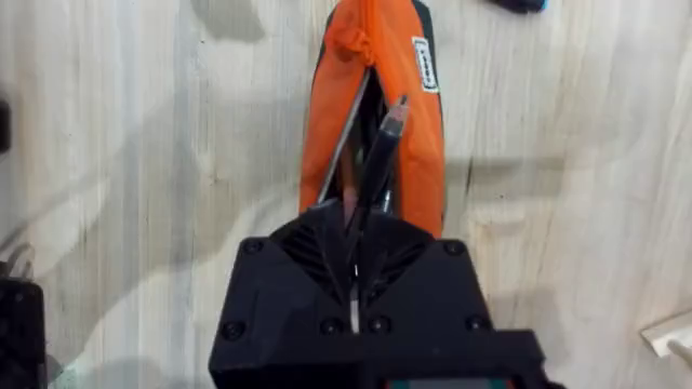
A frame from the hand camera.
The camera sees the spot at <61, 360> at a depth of 38.4 cm.
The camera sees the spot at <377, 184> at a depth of 18.8 cm.
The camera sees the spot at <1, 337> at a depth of 37.0 cm.
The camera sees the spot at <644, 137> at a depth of 29.2 cm.
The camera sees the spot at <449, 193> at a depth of 31.5 cm.
